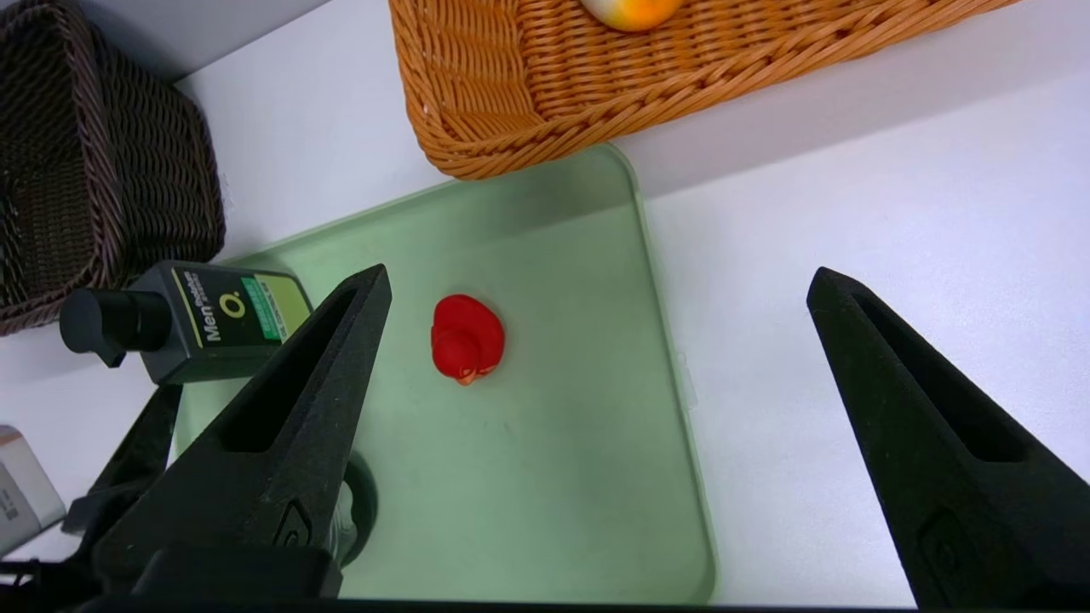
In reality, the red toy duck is 1.7 inches wide.
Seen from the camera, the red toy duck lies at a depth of 12.3 inches.
